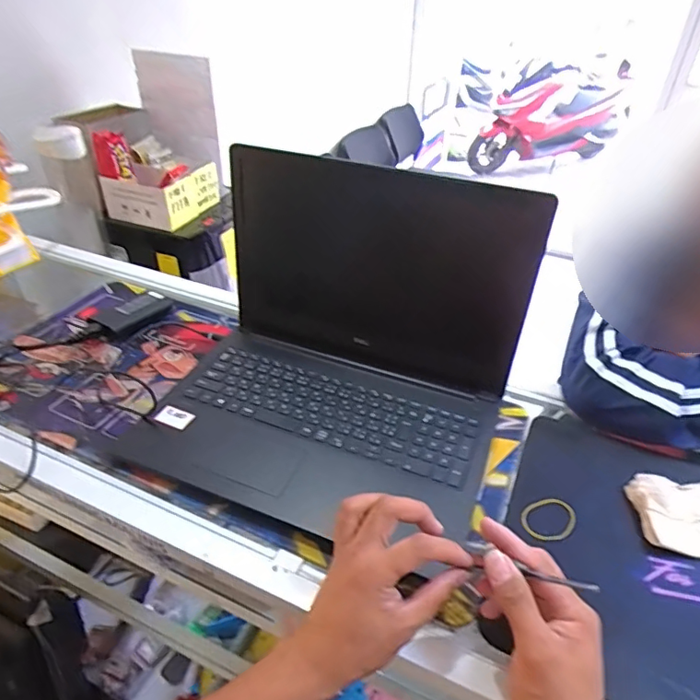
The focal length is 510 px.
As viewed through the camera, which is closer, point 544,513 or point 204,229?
point 544,513

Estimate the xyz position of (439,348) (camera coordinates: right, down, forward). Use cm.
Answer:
(12.1, -0.2, 69.1)

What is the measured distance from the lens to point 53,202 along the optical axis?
79.7cm

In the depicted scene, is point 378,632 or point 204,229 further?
point 204,229

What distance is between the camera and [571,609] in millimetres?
363

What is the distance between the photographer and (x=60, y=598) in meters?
0.777

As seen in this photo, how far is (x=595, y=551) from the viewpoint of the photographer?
48.6cm

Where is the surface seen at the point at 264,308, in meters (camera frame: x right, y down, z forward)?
(-0.116, -0.057, 0.698)

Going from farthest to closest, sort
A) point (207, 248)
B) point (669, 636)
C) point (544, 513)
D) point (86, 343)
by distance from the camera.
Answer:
1. point (207, 248)
2. point (86, 343)
3. point (544, 513)
4. point (669, 636)

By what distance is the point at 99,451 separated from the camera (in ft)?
1.799

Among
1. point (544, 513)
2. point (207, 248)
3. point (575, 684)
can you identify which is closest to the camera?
point (575, 684)

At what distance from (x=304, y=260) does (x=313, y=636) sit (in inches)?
16.86

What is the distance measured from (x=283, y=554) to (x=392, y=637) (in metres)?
0.138

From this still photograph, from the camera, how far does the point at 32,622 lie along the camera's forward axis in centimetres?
75.9

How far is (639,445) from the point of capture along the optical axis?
0.598m

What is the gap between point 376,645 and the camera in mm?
375

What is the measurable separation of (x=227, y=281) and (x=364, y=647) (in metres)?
0.934

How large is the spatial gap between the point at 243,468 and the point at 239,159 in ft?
1.133

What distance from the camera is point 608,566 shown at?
47.5 cm

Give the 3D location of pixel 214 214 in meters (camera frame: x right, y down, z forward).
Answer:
(-0.300, -0.300, 1.134)

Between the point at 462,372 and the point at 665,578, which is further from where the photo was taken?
the point at 462,372

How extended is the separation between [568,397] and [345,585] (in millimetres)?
375

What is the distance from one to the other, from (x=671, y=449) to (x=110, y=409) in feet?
2.137
